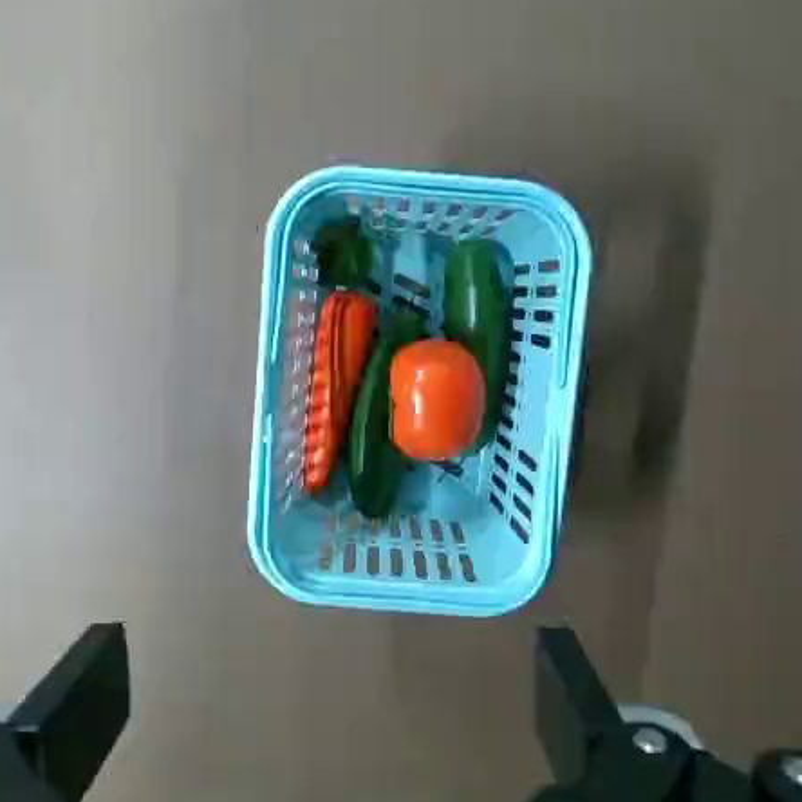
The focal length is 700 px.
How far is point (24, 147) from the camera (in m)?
0.558
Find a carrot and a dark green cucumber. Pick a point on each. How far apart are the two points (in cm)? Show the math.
Carrot: pixel (345, 331), depth: about 53.7 cm
Dark green cucumber: pixel (378, 466), depth: about 54.9 cm
Gap across the image: about 10.8 cm
Depth gap = 54.9 - 53.7 = 1.2 cm
Total distance = sqrt(gap across the image^2 + depth gap^2) = sqrt(10.8^2 + 1.2^2) = 10.9 cm
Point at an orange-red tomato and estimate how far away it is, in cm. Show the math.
Position in the image: (438, 380)
Edges: (438, 340), (438, 459)
Size in the image = 459 - 340 = 119 px
True size: about 8.4 cm
Distance from the camera = focal length * true size / size in the image = 700 * 8.4 / 119 = 49.4 cm
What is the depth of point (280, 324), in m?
0.435
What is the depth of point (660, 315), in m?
0.580
